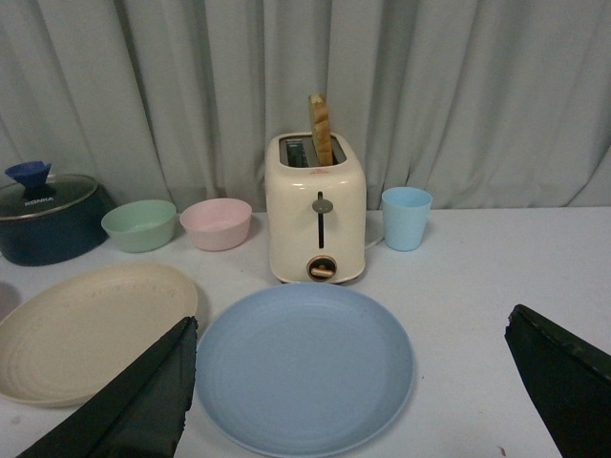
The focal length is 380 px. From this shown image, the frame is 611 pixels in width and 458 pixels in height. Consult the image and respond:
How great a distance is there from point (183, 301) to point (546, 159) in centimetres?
63.5

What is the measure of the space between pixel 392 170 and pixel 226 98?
0.980ft

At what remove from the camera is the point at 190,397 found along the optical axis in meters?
0.098

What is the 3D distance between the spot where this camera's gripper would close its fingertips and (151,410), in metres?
0.048

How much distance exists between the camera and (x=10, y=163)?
2.194 feet

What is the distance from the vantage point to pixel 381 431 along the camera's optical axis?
1.048ft

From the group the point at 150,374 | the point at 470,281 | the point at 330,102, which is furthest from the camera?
the point at 330,102

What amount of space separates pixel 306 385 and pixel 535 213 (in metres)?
0.554

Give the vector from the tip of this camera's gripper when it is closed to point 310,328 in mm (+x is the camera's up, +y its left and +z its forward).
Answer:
(-91, 2, 353)

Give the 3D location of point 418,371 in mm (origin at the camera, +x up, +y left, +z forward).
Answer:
(-148, -120, 405)

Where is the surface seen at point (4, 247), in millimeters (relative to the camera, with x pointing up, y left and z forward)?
(-22, 465, 580)

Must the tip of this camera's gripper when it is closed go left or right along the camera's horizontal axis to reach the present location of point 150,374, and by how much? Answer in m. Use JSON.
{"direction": "left", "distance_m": 0.041}

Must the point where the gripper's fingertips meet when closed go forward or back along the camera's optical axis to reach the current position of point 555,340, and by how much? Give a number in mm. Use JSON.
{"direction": "back", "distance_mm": 20}

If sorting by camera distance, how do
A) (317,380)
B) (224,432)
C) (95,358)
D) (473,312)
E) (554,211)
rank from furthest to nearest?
(554,211) → (473,312) → (95,358) → (317,380) → (224,432)

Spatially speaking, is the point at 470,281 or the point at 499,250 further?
the point at 499,250

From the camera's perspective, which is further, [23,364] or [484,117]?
[484,117]

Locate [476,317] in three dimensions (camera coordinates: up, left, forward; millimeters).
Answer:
(-105, -213, 472)

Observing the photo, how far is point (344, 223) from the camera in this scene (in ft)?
1.573

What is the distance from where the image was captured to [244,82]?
582 millimetres

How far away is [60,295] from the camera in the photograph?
50.4 cm

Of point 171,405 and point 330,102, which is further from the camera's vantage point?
point 330,102

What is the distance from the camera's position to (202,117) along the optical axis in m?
0.614

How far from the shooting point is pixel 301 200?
1.502ft

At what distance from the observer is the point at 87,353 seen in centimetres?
43.3

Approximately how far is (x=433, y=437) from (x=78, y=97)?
0.665 meters

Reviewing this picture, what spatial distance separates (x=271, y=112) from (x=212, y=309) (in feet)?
1.051

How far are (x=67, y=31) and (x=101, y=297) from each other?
0.383 m
